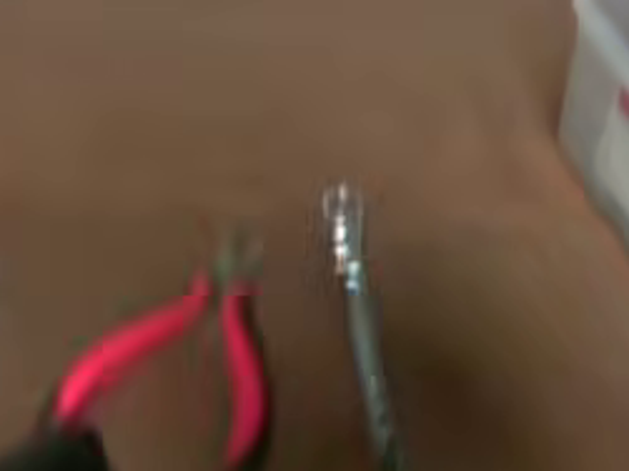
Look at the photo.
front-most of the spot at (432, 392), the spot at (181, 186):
spot at (432, 392)
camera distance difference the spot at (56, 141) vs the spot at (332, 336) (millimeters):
69
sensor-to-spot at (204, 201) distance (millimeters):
401
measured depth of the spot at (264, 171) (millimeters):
409
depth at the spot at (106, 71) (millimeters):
451
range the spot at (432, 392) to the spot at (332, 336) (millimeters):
49
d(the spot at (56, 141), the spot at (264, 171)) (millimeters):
100
